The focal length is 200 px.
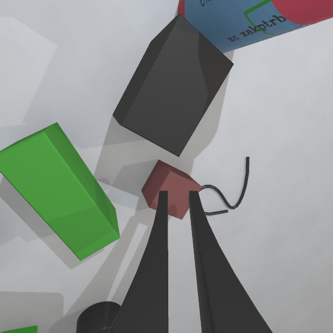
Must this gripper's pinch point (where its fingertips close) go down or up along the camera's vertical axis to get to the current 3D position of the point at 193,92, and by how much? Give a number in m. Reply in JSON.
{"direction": "up", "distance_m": 0.067}

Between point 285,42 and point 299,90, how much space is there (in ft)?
0.18

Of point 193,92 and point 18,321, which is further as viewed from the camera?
point 18,321

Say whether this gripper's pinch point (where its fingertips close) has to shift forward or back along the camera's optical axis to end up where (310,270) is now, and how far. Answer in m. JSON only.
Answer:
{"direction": "forward", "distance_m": 0.203}

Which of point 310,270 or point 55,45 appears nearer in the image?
point 55,45

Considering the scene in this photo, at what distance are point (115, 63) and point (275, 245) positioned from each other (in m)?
0.32

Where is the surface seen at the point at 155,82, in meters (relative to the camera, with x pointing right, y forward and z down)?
(-0.006, 0.115, -0.048)

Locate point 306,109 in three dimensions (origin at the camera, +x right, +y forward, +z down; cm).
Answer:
(16.4, 23.8, -6.7)

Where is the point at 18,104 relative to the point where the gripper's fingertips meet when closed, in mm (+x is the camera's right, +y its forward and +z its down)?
(-120, -2, -67)

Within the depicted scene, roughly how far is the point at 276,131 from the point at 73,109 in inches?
8.47

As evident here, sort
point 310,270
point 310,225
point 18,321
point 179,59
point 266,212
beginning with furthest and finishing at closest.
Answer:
1. point 310,270
2. point 310,225
3. point 266,212
4. point 18,321
5. point 179,59

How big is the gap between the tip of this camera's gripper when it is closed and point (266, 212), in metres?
0.18

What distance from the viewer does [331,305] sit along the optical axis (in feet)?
1.40

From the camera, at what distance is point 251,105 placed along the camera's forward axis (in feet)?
0.70

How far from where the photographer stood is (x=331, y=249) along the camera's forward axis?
356mm

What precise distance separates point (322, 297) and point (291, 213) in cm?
26.0

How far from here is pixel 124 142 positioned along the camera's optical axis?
185 millimetres

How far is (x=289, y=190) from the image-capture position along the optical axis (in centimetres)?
27.4

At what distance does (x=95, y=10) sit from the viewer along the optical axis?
0.485ft

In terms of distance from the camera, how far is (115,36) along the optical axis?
0.16 m

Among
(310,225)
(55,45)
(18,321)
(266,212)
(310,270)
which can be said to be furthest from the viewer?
(310,270)

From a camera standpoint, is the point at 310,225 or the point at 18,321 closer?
the point at 18,321

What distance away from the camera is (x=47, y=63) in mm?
149

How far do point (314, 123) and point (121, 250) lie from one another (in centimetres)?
27.4

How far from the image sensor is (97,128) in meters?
0.17

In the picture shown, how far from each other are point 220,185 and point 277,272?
210mm

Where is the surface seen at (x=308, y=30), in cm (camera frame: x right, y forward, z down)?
(14.4, 20.6, -13.8)
